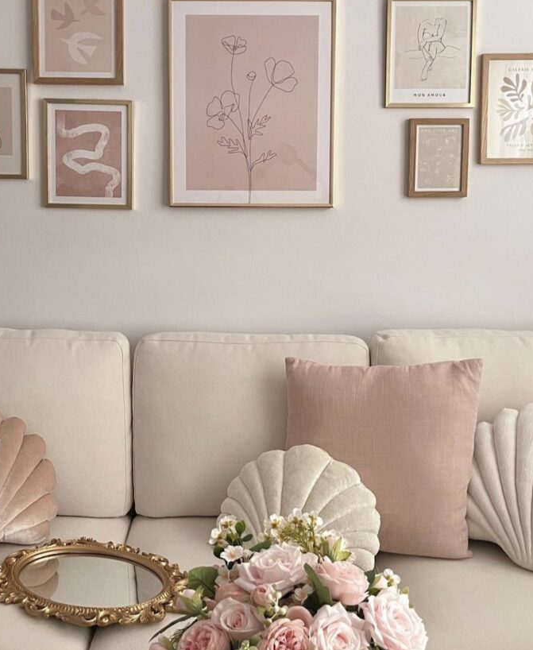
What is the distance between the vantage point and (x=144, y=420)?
7.59 ft

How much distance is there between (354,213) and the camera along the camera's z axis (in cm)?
253

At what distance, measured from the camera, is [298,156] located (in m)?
2.48

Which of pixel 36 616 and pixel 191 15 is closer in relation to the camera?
pixel 36 616

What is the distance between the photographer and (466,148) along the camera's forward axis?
2.50m

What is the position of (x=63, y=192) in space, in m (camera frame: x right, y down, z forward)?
(-0.63, -0.41, 2.48)

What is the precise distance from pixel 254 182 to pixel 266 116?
20 centimetres

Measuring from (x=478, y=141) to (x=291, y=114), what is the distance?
583 millimetres

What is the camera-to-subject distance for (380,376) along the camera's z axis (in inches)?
84.5

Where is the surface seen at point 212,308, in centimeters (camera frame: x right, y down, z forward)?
(-17, -5, 255)

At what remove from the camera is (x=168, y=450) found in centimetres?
228

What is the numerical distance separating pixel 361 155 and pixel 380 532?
45.2 inches

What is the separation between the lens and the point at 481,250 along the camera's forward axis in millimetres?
2545

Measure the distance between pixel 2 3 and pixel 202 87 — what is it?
0.64m

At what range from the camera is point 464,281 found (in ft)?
8.38

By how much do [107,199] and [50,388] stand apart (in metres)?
0.63

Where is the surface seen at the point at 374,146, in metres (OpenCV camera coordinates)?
(0.33, -0.55, 2.50)

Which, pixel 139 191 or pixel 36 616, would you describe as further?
pixel 139 191

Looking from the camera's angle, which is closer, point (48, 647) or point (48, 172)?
point (48, 647)

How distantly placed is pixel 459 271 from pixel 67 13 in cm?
143

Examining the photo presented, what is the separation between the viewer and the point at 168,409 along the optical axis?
90.2 inches
